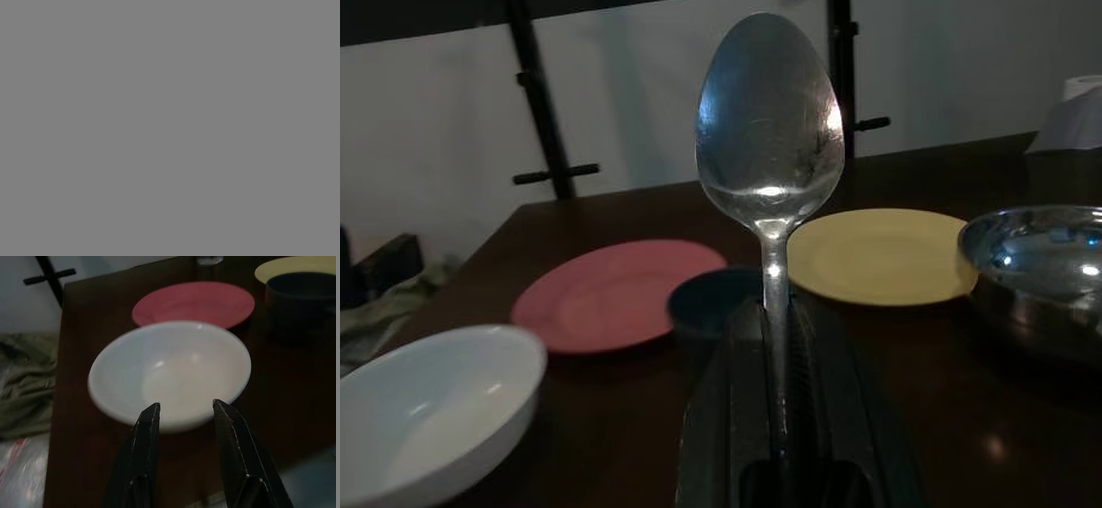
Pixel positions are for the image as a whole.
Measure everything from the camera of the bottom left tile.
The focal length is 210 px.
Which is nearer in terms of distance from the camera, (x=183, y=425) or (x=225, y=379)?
(x=183, y=425)

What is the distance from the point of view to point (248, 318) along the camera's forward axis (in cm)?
33.8

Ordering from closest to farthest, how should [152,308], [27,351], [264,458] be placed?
[264,458]
[152,308]
[27,351]

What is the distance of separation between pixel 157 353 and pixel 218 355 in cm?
7.5

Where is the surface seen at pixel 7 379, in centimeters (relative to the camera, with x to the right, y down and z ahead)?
(-59.9, -0.8, 78.0)

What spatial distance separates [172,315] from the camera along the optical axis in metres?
0.391

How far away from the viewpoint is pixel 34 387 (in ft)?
2.441

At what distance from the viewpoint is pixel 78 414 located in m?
0.243

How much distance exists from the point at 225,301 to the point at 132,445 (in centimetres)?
38.8

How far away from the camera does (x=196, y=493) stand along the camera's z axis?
0.545 ft

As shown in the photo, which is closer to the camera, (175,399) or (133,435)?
(133,435)

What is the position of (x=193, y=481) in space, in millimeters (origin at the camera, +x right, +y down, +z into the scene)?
(19, 81, 172)

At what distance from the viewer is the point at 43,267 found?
113.1 cm

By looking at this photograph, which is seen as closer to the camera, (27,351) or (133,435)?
(133,435)

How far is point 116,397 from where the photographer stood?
0.698 feet

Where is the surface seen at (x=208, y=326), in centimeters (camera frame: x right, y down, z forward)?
(4.4, -6.4, 24.7)

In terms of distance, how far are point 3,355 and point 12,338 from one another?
0.082 meters

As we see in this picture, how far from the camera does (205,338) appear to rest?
0.815ft

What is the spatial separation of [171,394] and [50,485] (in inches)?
5.59

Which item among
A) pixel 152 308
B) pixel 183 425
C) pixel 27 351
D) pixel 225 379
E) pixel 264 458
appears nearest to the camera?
pixel 264 458

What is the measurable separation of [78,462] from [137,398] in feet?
0.273

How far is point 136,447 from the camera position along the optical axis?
0.073m

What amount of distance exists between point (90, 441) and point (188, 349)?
15.1 cm
